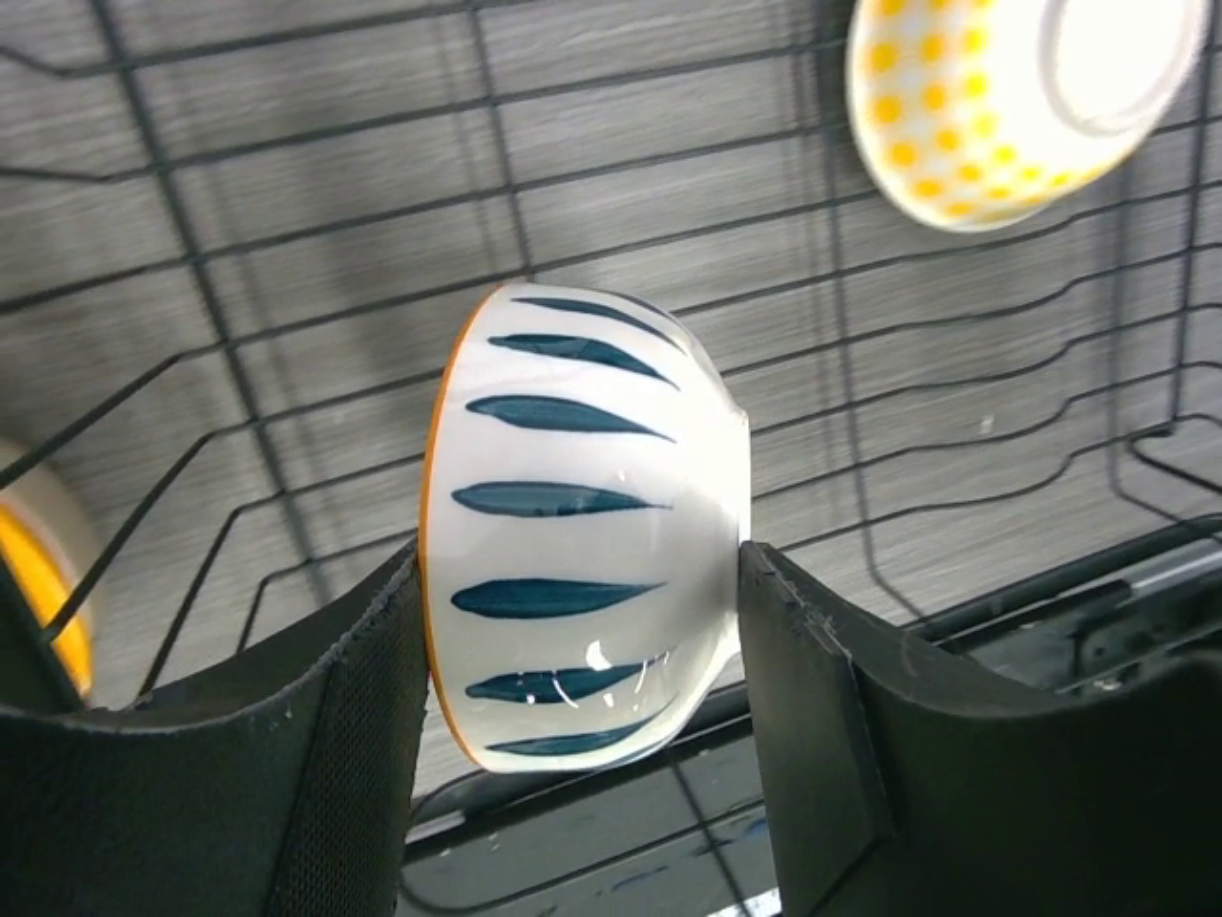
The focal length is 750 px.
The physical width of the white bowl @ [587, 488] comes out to 5.5 cm.
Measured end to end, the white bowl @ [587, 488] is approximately 9.0 cm.
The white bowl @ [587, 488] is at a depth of 12.3 cm.
